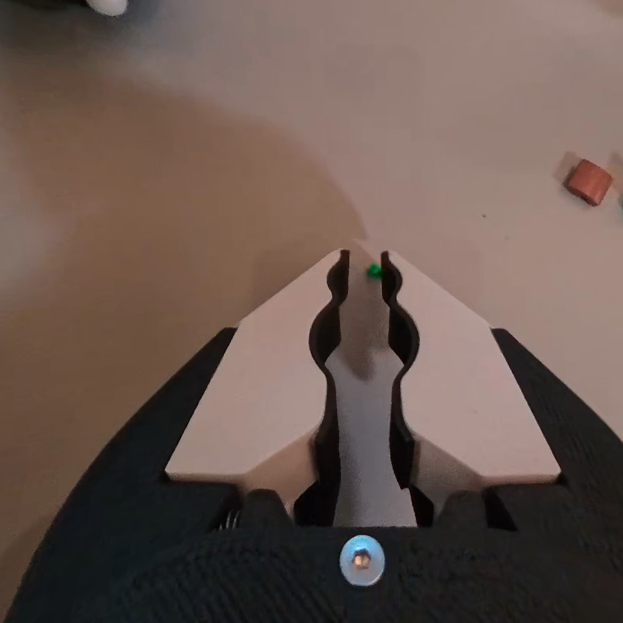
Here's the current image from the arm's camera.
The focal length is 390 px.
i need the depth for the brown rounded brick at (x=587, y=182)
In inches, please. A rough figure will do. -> 6 inches
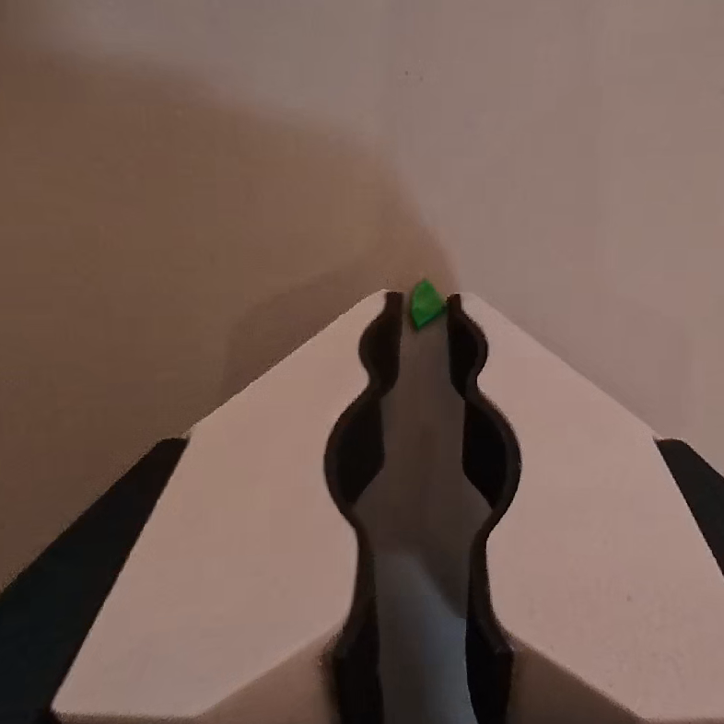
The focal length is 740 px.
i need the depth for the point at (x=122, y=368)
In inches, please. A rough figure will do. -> 6 inches
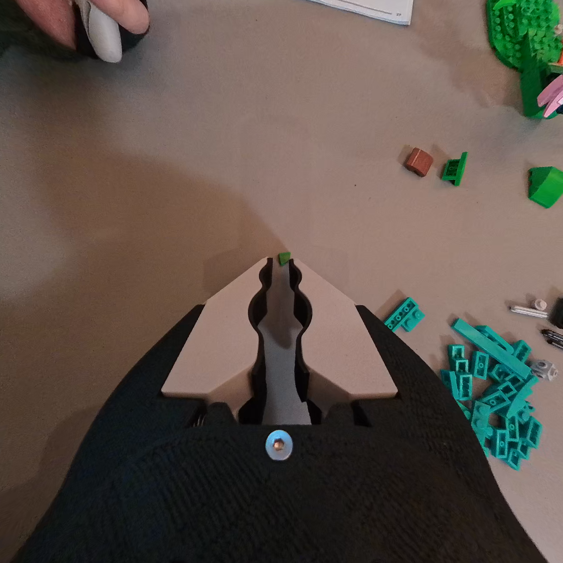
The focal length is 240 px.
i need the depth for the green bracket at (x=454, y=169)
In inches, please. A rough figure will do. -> 7 inches
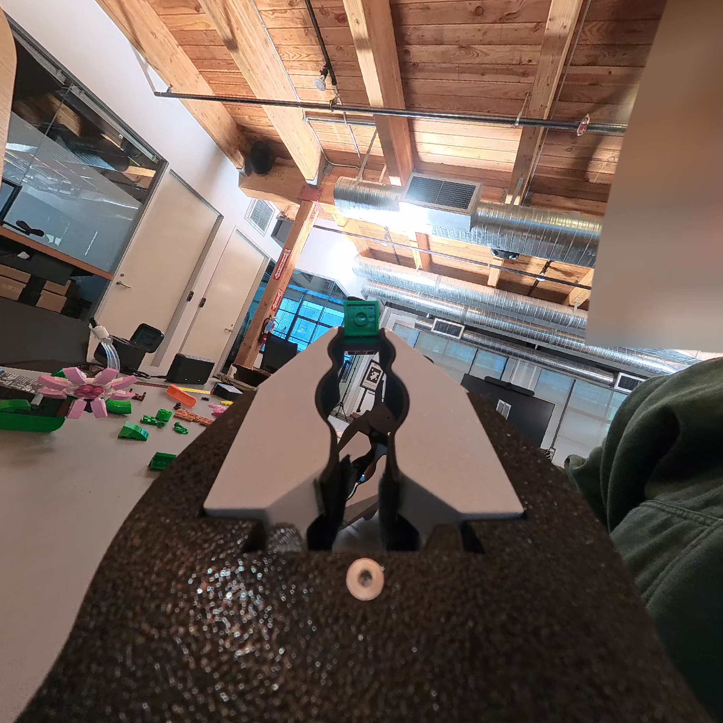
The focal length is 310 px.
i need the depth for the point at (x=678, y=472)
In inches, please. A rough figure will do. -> 9 inches
